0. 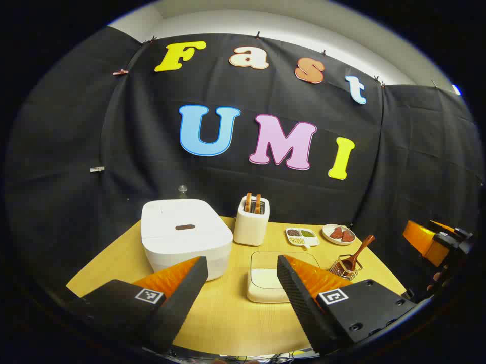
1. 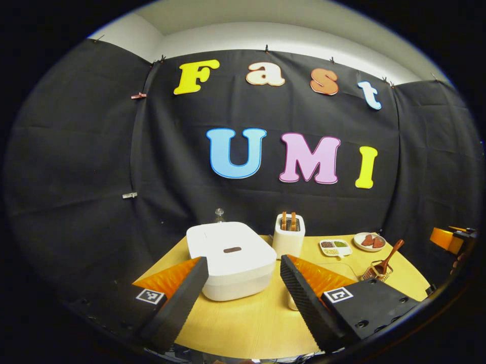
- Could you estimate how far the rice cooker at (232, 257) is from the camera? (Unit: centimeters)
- 36.5cm
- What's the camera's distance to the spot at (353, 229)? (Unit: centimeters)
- 85.4cm
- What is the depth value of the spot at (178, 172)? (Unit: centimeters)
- 87.8cm
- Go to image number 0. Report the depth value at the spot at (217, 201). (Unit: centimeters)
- 90.0cm
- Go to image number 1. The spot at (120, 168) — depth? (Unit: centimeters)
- 76.4cm
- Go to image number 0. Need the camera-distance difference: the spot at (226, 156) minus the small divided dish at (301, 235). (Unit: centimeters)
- 13.0cm
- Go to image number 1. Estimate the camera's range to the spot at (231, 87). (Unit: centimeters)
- 81.6cm
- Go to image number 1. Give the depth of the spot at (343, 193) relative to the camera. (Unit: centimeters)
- 84.3cm
